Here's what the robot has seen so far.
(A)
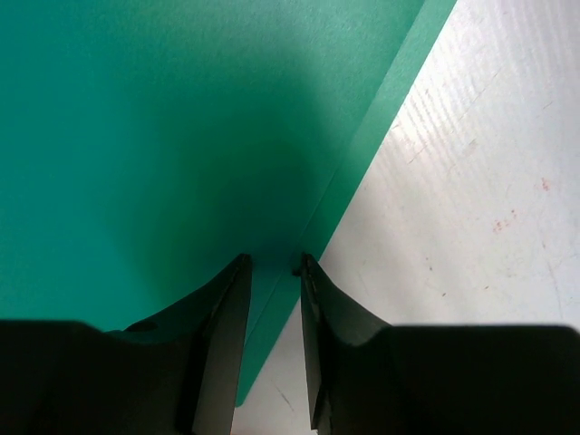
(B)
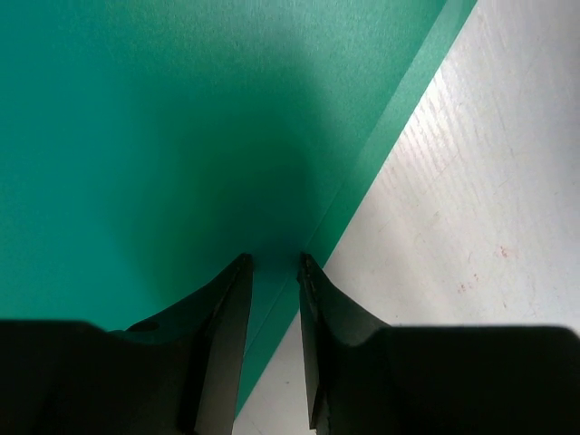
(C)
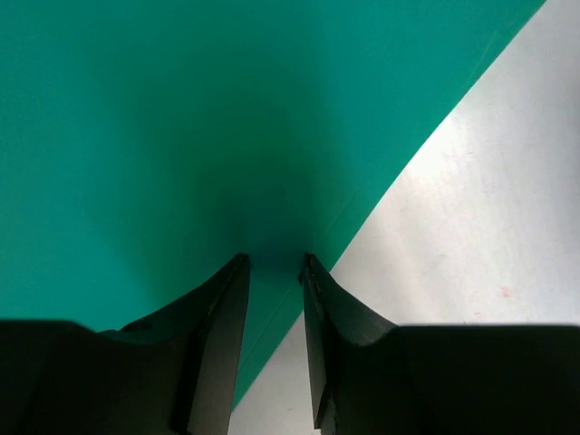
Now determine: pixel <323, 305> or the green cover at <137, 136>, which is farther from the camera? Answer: The green cover at <137, 136>.
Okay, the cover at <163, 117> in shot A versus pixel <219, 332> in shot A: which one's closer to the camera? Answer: Pixel <219, 332> in shot A.
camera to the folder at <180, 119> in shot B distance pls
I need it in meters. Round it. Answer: Approximately 0.13 meters.
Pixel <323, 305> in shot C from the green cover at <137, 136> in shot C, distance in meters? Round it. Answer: Approximately 0.09 meters.
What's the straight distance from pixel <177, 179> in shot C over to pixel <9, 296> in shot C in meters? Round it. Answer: Approximately 0.10 meters.
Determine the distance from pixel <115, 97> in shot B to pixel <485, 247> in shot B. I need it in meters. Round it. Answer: Approximately 0.15 meters.
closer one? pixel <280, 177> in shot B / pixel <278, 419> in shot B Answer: Pixel <280, 177> in shot B.
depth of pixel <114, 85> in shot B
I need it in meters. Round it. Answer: Approximately 0.12 meters.
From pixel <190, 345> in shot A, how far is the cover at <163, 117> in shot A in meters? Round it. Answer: Approximately 0.09 meters.
